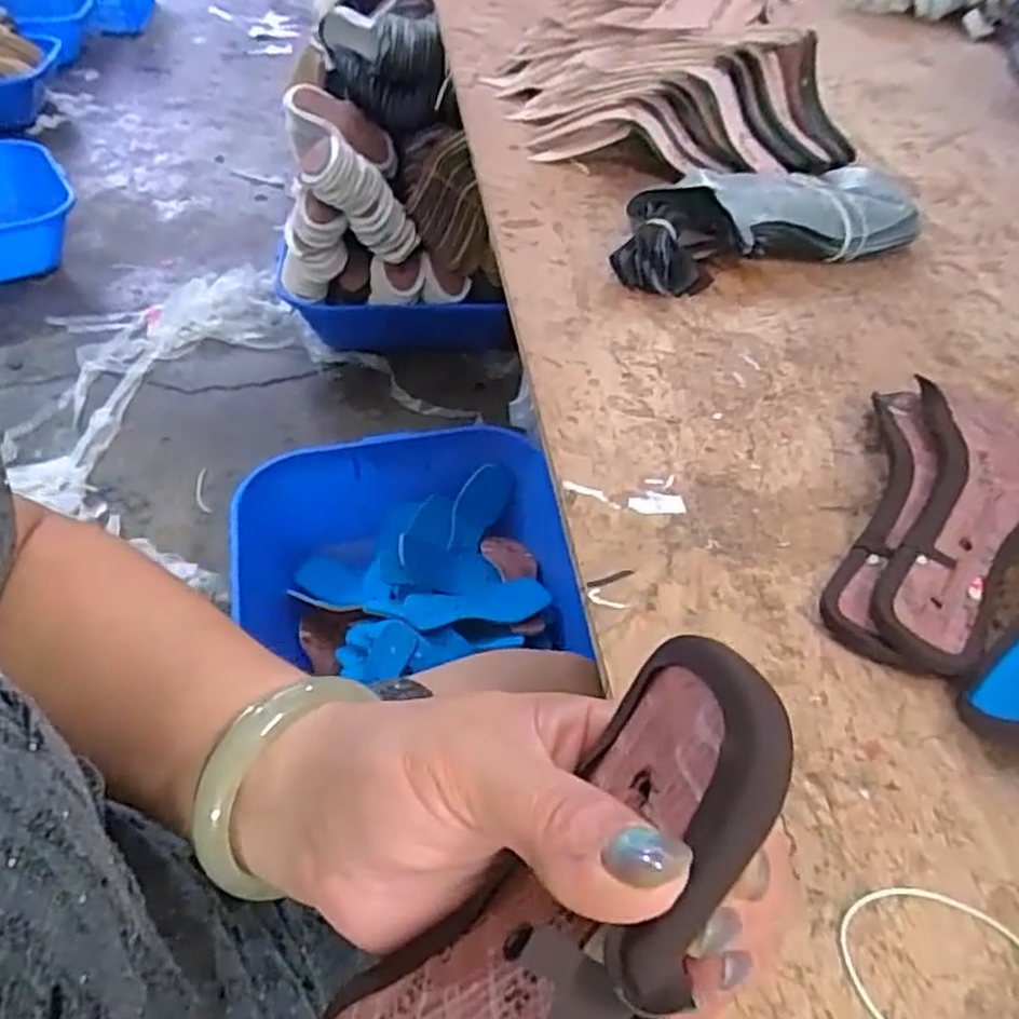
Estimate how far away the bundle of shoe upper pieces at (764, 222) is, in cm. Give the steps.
Edge pixels: (609, 261), (914, 198)
Actual size ≈ 27.2 cm
Size in pixels = √((914 − 609)² + (261 − 198)²) = 311 px
Focal length ≈ 770 px
Depth = focal length × actual size / size in pixels = 770 × 27.2 / 311 = 67.3 cm
